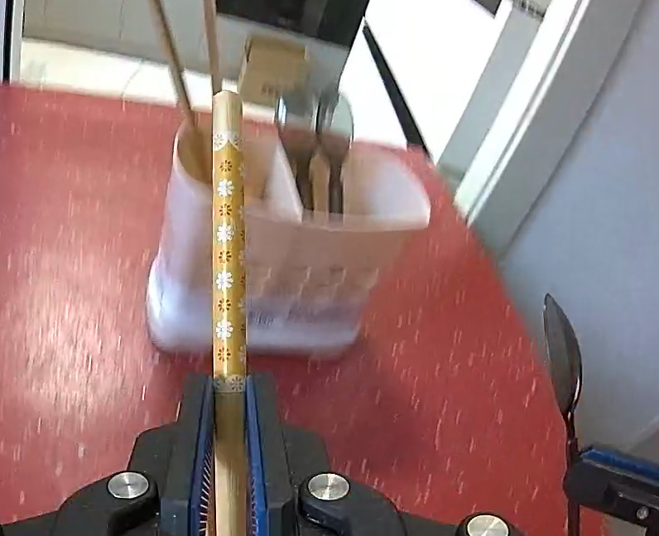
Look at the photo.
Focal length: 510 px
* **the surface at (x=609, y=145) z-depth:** 563 millimeters
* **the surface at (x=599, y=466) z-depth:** 169 millimeters
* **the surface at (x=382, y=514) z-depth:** 76 millimeters
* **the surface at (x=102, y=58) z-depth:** 1814 millimeters
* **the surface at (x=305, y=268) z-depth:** 305 millimeters
